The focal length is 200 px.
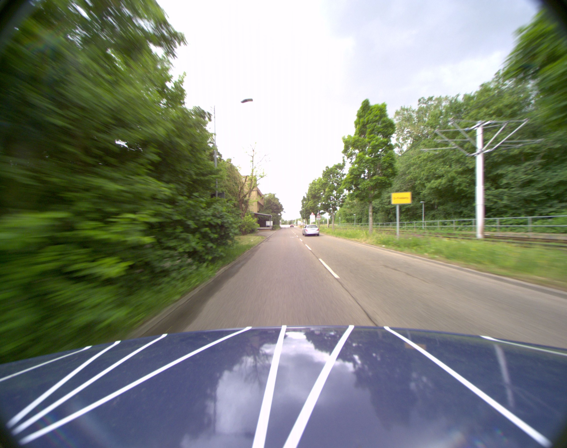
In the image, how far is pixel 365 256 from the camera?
30.1 feet

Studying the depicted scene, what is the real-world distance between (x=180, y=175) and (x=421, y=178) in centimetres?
2753

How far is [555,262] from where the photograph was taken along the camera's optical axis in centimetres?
500

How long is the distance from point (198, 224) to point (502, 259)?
9.16m

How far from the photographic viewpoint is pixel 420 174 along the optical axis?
2475 centimetres

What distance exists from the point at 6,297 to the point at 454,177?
1055 inches

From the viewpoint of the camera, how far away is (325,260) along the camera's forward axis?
8674mm

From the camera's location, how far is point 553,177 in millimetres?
15135

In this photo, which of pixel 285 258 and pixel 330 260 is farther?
pixel 285 258

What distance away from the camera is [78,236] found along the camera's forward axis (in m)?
2.66

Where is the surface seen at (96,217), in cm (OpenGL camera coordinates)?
(-266, 12, -282)

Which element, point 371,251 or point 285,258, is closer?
point 285,258

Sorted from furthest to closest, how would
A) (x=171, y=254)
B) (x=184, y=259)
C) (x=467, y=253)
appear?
(x=467, y=253) > (x=184, y=259) > (x=171, y=254)

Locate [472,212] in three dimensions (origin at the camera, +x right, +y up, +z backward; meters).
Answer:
(20.13, 1.51, -21.35)

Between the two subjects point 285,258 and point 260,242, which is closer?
point 285,258

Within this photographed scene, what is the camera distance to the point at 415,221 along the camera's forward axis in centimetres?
3260

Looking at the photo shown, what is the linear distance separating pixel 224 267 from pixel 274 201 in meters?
60.5

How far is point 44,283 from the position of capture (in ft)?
7.97

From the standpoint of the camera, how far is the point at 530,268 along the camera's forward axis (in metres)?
4.98

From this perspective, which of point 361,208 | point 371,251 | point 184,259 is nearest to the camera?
point 184,259

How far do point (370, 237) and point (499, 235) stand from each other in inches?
392

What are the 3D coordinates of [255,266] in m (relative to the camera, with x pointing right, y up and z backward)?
(-1.18, -1.63, -8.07)

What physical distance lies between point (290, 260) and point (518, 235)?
1856cm
